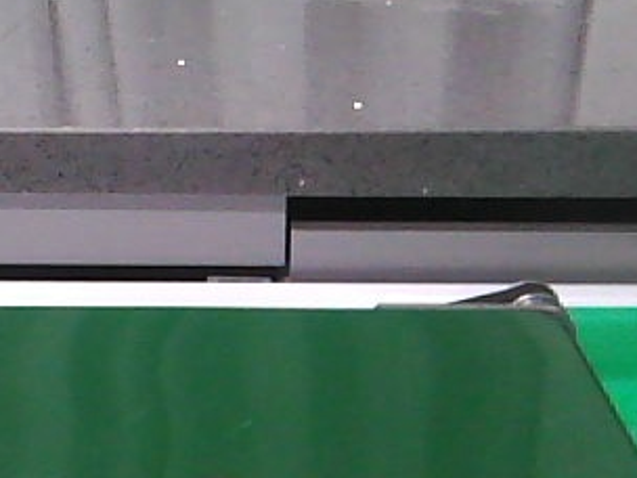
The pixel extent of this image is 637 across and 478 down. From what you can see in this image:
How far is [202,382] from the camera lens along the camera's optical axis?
1.218 ft

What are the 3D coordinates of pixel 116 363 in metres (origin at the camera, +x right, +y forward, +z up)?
(-0.076, 0.380, -0.047)

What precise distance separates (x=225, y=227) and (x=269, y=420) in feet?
0.88

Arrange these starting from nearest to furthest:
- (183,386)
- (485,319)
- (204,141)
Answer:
(183,386), (485,319), (204,141)

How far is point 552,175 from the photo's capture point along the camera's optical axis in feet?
1.93

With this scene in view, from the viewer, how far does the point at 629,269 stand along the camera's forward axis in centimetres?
63.6

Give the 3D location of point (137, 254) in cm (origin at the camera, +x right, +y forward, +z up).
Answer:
(-10.8, 61.2, -0.9)

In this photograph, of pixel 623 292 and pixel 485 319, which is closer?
pixel 485 319

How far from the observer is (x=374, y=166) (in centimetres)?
58.4

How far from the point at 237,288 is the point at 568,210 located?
0.643 ft

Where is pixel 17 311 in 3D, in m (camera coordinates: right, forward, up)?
(-0.124, 0.415, -0.030)

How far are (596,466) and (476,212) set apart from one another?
0.986ft

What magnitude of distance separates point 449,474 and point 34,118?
1.192 ft

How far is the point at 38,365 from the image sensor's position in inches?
14.80

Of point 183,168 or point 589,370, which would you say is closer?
point 589,370

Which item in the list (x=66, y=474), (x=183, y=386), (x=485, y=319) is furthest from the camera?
(x=485, y=319)

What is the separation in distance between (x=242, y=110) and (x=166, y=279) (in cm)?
11.2

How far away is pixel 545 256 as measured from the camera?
630 millimetres

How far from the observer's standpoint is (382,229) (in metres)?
0.62

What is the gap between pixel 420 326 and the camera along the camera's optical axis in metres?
0.42

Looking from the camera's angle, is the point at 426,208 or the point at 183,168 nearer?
the point at 183,168

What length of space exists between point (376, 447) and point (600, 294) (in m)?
0.31

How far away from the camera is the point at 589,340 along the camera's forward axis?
515 mm
